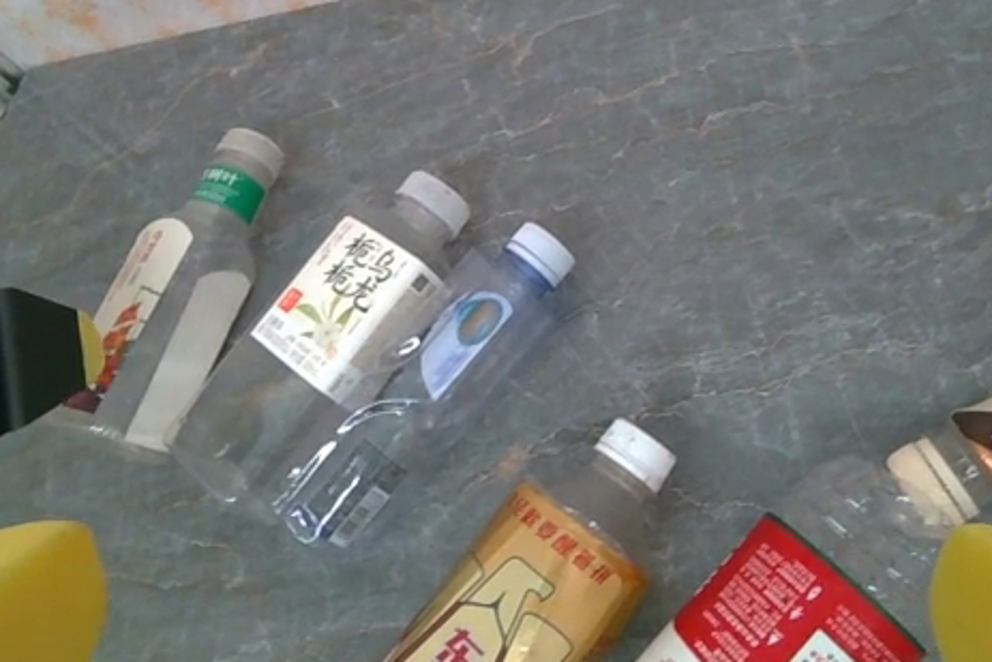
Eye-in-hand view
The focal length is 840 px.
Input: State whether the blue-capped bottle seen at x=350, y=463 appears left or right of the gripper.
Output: The blue-capped bottle seen at x=350, y=463? left.
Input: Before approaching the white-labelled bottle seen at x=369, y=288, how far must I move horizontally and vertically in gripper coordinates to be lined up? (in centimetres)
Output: Shift 7.3 centimetres left and 12.9 centimetres down.
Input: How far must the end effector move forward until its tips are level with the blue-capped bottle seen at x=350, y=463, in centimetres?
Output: Around 22.4 centimetres to go.
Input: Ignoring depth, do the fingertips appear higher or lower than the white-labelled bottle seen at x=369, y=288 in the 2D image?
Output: In the 2D image, the fingertips appear lower than the white-labelled bottle seen at x=369, y=288.
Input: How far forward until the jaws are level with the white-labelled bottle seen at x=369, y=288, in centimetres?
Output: It's 30.1 centimetres.
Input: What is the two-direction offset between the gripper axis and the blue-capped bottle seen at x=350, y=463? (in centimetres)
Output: Move the gripper 7.3 centimetres left and 17.7 centimetres down.
